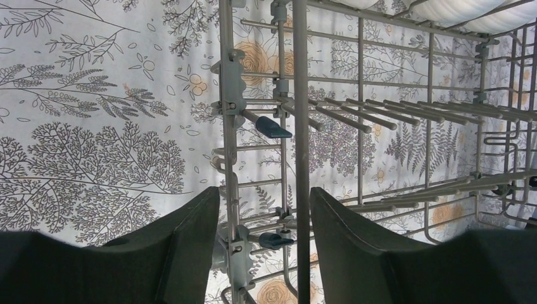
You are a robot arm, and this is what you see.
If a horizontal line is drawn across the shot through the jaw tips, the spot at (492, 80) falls above it.
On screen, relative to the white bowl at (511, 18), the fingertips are lower.
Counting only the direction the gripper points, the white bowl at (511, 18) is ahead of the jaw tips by 18.7 cm.
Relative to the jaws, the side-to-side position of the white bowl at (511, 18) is 23.5 cm to the right.
